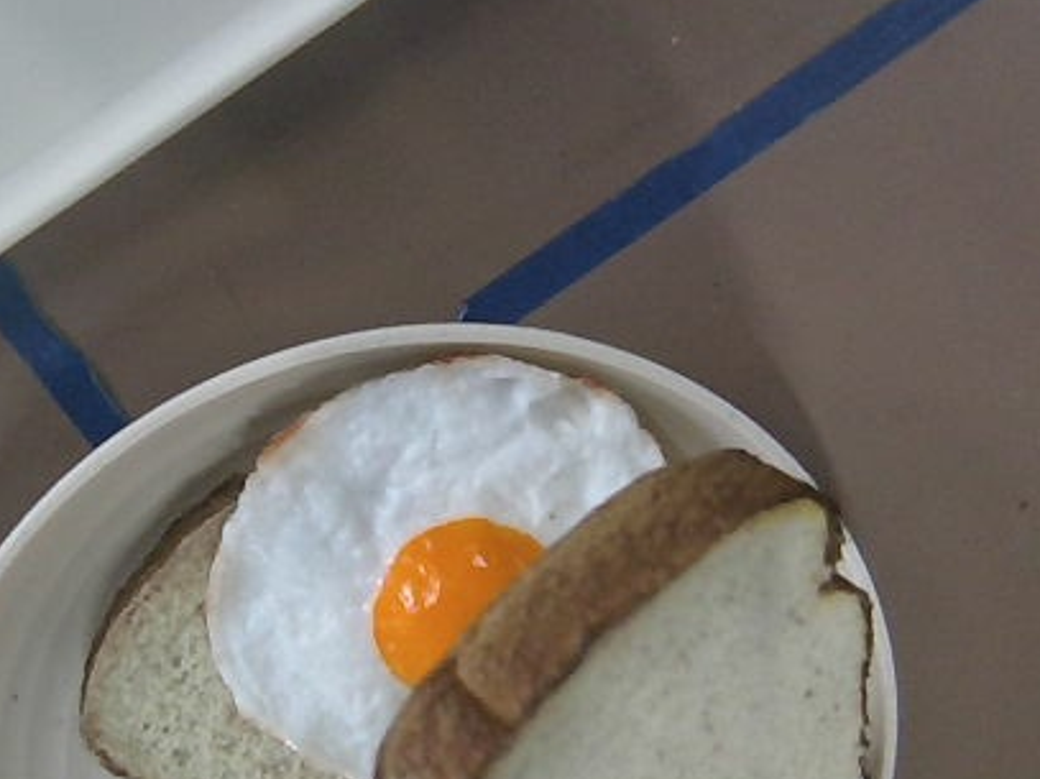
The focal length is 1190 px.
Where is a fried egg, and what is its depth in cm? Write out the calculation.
Position in the image: (382, 522)
Edges: (237, 706), (542, 369)
Span in the image = √((542 − 237)² + (706 − 369)²) = 455 px
Physical span ≈ 8.5 cm
Depth = focal length × physical span / span in the image = 1190 × 8.5 / 455 = 22.2 cm
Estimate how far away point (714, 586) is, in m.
0.160
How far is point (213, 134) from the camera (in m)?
0.216
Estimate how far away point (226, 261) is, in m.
0.223
